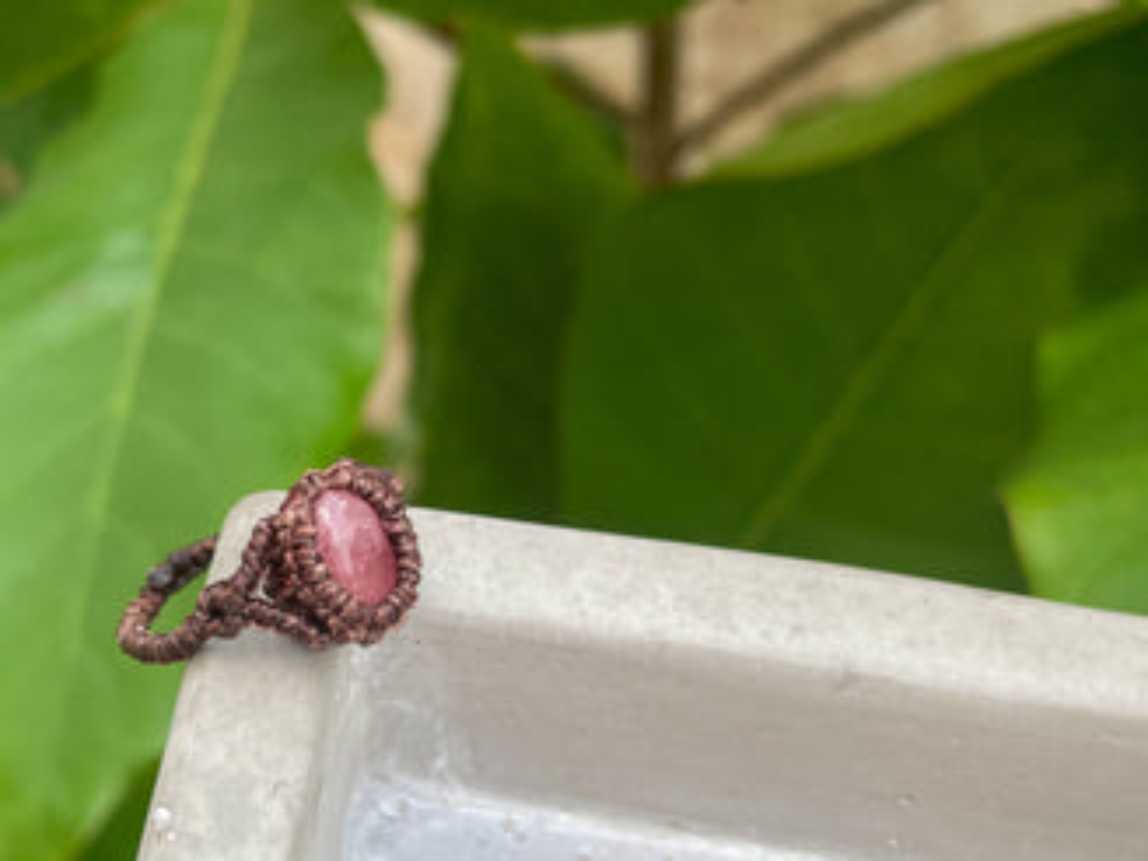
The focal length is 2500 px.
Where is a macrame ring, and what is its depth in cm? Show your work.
Position in the image: (295, 572)
Edge pixels: (117, 638), (411, 526)
Size in the image = √((411 - 117)² + (638 - 526)²) = 315 px
Actual size ≈ 3.0 cm
Depth = focal length · actual size / size in the image = 2500 · 3.0 / 315 = 23.8 cm
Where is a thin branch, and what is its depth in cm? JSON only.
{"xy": [855, 33], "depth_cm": 48.5}
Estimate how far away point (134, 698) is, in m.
0.311
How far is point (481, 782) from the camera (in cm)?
25.7
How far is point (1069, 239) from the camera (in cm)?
37.4
